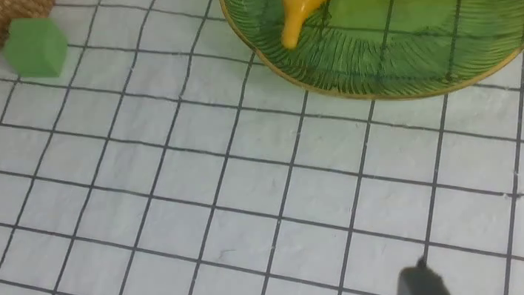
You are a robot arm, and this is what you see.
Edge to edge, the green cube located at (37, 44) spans 5.0 centimeters.
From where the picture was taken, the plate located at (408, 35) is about 50.1 centimeters away.
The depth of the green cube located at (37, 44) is 52.6 centimeters.
